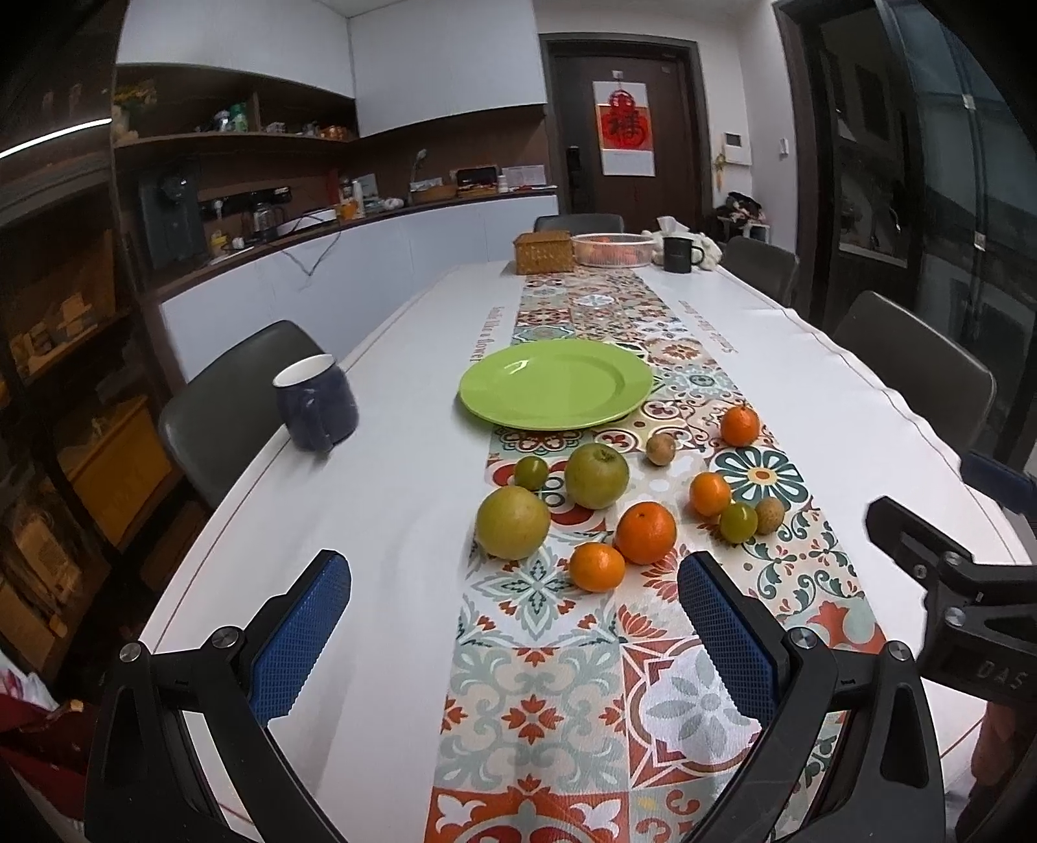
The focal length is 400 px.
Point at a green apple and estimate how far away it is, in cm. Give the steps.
Pixel: (597, 475)
Endpoints: (565, 467), (628, 486)
Size in pixels = sqrt((628 - 565)^2 + (486 - 467)^2) = 66 px
Actual size ≈ 4.8 cm
Depth = focal length * actual size / size in pixels = 400 * 4.8 / 66 = 29.1 cm
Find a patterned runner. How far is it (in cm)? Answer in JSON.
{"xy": [551, 649], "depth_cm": 21.1}
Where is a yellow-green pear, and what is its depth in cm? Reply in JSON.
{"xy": [512, 522], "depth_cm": 24.7}
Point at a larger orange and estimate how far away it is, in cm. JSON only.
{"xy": [645, 532], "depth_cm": 23.9}
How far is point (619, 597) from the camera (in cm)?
23.5
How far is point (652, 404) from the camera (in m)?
0.417
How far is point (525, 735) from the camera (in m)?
0.168
